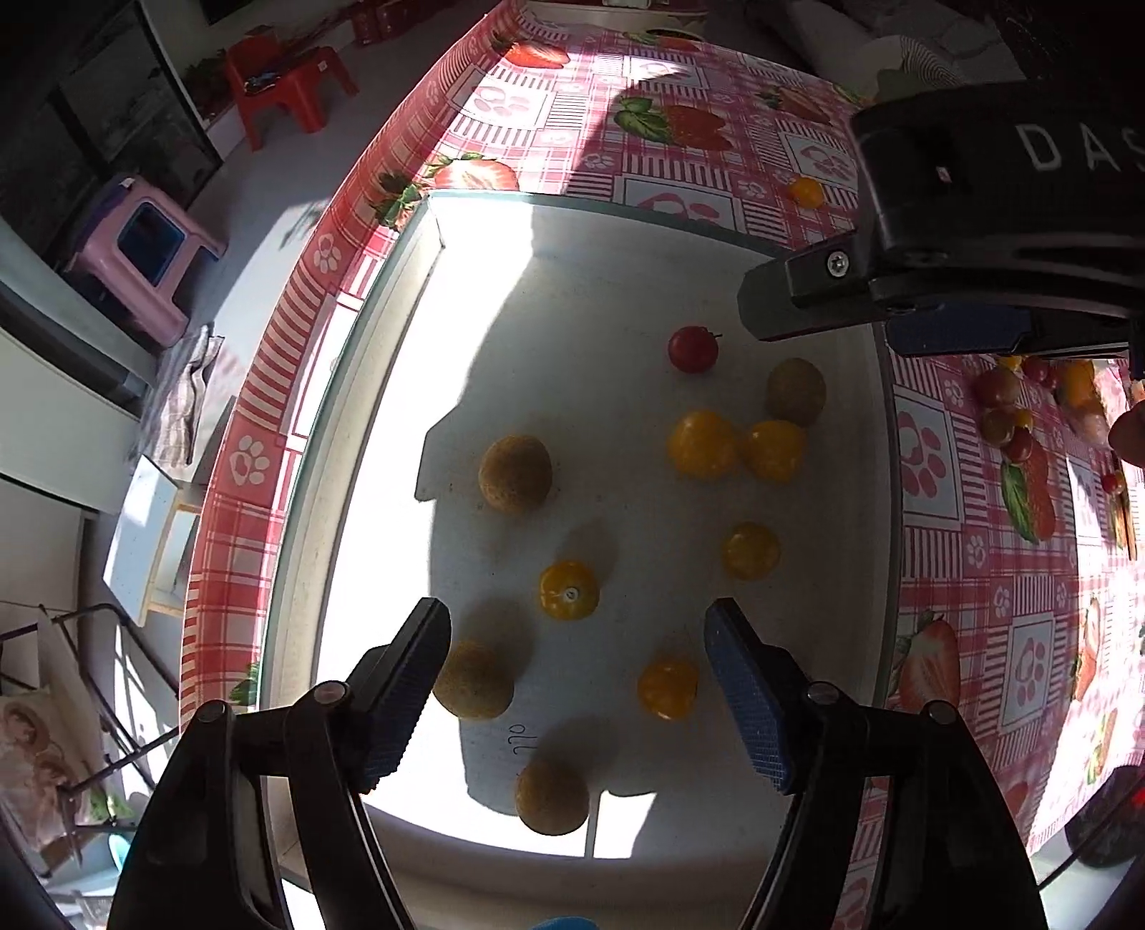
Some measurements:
Physically, between the yellow tomato at column 570, row 592 and the round brown fruit at column 514, row 476, the wider object is the round brown fruit.
As the camera sees it, getting the round brown fruit at column 514, row 476 to the yellow tomato at column 570, row 592 takes a move of 0.02 metres right, 0.03 metres down and 0.01 metres back.
Vertical direction of the yellow tomato at column 570, row 592 from the white tray at column 546, row 308 in the frame: down
